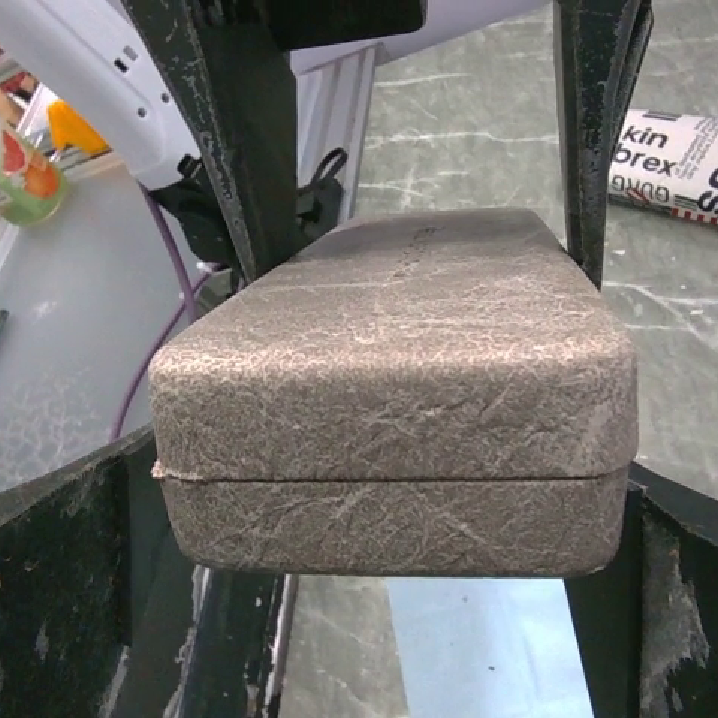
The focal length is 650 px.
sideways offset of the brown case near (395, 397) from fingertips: right by 0.7 centimetres
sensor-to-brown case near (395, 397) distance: 8.1 centimetres
